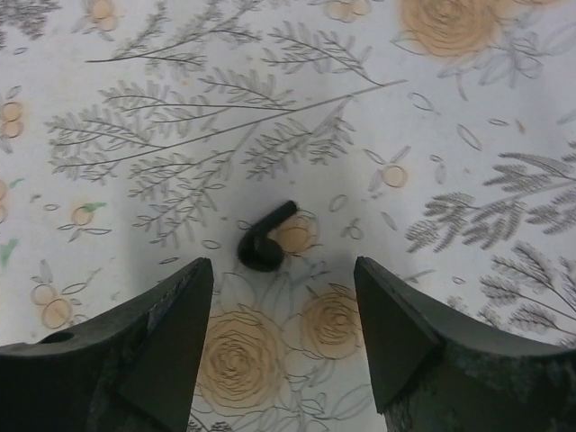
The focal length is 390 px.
What depth would a depth sensor at the camera report for the surface at column 526, row 228 (centimeters)? Number only.
15.6

Distance of the surface at column 24, row 293 from the lens (centimeters)? Number only.
16.1

The surface at column 41, row 265 and the surface at column 114, row 382: which one is nearer to the camera?
surface at column 114, row 382

How far away from the viewer does the surface at column 224, row 178 sit (centimeters)? Number only.
16.3

How far apart, point to point, are the surface at column 41, row 265 and the surface at column 224, row 178 (centimeters)? Number only.
8.6

Compute the depth of the surface at column 391, row 360 in camera coordinates. Give it in centimeters. Number only.
10.4

Quick one: depth of the surface at column 406, row 105 (centimeters)? Number only.
16.3

